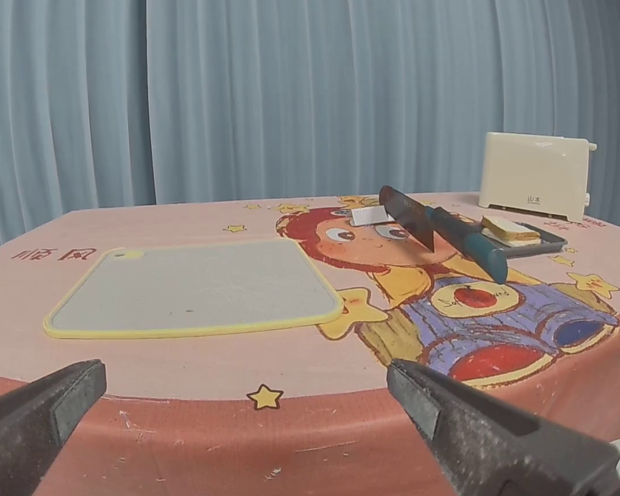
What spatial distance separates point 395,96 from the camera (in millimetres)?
1151

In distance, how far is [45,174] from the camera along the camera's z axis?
945 mm

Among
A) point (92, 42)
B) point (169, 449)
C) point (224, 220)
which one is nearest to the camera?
point (169, 449)

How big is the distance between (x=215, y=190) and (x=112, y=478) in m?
1.10

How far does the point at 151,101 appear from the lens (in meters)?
0.92

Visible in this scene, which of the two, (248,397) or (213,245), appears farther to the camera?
(213,245)

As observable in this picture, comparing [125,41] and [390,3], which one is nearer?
[125,41]

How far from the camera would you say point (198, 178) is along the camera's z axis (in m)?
1.09

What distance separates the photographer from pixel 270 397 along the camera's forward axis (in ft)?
0.53

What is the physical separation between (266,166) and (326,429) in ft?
3.58

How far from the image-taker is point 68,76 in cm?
82.2

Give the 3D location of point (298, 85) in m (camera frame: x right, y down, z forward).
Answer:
(-0.024, -0.620, 1.057)

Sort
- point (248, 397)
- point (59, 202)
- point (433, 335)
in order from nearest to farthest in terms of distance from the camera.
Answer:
point (248, 397), point (433, 335), point (59, 202)

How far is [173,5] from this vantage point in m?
0.85

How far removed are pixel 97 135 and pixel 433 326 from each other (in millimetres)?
1262

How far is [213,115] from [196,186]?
0.29 m

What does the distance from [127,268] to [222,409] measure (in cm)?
22.9

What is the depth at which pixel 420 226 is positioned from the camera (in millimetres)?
381

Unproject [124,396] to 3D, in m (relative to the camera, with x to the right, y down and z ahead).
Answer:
(-0.102, 0.090, 0.142)

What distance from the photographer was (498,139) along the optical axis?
56.6 cm

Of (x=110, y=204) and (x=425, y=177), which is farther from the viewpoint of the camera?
(x=425, y=177)

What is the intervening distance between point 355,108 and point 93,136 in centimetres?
106.4

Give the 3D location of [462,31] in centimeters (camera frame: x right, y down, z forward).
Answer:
(74.8, -94.1, 112.9)
